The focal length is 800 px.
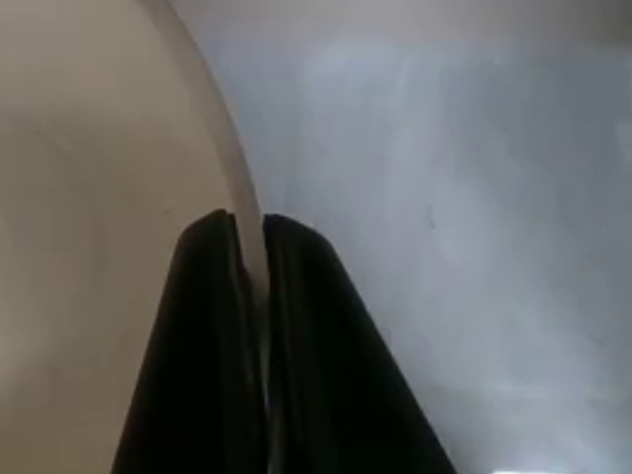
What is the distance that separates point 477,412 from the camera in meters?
0.655

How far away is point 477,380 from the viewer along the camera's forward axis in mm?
654

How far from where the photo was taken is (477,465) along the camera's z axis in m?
0.653

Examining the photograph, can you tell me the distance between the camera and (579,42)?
20.01 inches

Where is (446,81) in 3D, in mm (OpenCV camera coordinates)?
(97, -121, 643)

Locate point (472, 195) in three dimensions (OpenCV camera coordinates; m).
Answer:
(0.119, -0.032, 0.648)

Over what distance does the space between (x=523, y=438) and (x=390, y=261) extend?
17.5cm

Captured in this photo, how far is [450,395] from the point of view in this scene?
2.148 feet

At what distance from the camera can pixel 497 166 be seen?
25.46 inches

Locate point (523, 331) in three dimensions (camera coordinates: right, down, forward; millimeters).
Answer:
(158, 74, 652)

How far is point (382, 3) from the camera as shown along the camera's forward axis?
0.502 meters

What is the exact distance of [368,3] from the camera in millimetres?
502

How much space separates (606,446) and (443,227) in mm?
211

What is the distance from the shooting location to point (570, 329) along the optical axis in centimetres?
65.2
